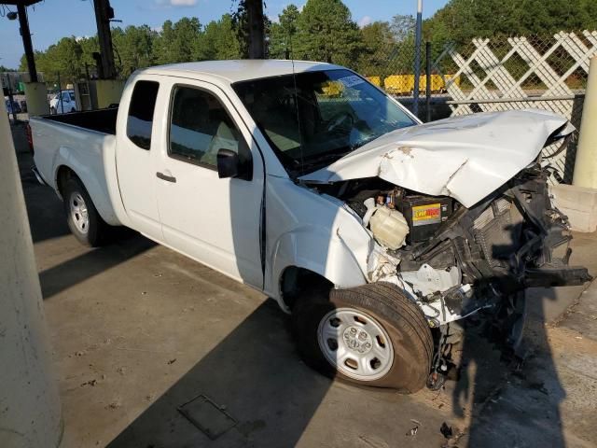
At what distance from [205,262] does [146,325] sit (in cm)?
70

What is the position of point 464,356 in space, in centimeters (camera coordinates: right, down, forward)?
(118, 94, 357)

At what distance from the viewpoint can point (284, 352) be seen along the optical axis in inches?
144

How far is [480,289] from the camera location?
295 cm

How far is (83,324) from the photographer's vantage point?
4.14m

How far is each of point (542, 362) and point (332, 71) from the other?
113 inches

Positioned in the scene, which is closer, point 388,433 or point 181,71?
point 388,433

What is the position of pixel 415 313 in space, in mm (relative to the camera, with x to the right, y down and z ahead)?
(678, 516, 2891)

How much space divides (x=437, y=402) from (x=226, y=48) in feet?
239

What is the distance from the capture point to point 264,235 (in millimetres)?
3459

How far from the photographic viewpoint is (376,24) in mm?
73688

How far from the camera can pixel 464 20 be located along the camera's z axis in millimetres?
49906

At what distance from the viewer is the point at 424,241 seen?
10.1 ft

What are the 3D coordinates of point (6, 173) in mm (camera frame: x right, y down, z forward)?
(-754, -131, 1291)

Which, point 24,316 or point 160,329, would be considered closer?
point 24,316

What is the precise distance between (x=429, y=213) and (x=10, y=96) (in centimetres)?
1530

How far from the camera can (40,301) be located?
1.50m

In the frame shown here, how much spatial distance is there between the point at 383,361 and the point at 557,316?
1920 millimetres

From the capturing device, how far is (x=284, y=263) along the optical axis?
3.32m

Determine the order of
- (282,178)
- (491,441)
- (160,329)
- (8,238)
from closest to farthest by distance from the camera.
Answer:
(8,238)
(491,441)
(282,178)
(160,329)

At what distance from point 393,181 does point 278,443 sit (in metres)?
1.64

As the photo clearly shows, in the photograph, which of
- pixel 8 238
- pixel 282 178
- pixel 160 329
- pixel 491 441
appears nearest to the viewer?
pixel 8 238

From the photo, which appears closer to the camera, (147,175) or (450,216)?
(450,216)
